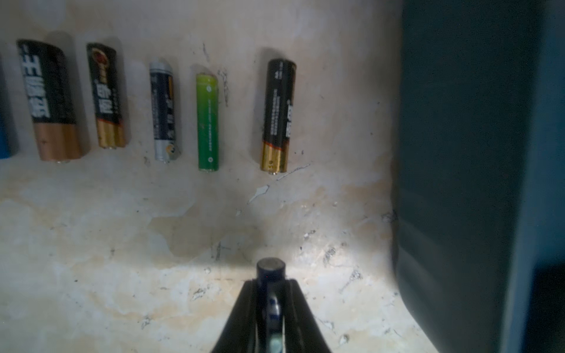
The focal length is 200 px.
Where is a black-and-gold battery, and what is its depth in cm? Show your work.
Pixel: (278, 112)
Opposite edges: (264, 115), (291, 117)
Size in pixels = √((291 - 264)² + (117 - 115)²) = 27 px
Real size ≈ 1.3 cm
Distance from the camera = focal length × real size / size in pixels = 200 × 1.3 / 27 = 9.6 cm
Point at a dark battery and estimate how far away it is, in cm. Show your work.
Pixel: (271, 271)
Opposite edges: (257, 305), (284, 305)
Size in pixels = 284 - 257 = 27 px
Real size ≈ 1.1 cm
Distance from the camera = focal length × real size / size in pixels = 200 × 1.1 / 27 = 8.1 cm
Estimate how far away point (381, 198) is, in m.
0.114
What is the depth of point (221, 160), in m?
0.107
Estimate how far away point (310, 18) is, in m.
0.097
